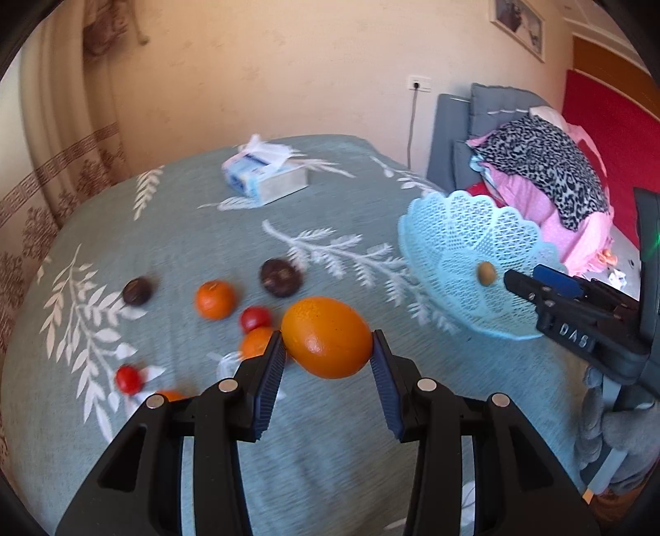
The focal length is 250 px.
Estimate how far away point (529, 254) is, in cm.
25.1
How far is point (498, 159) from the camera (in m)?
1.080
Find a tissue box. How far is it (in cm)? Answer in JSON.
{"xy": [251, 175], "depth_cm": 34.4}
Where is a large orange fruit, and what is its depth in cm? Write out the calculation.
Location: (324, 334)
Endpoints: (293, 304), (359, 369)
Apparent span = √((359 − 293)² + (369 − 304)²) = 93 px
Actual span ≈ 4.2 cm
Distance from the camera = focal length × actual span ÷ apparent span = 250 × 4.2 ÷ 93 = 11.3 cm
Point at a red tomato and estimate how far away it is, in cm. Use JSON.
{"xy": [255, 317], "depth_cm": 20.7}
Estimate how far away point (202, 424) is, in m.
0.058
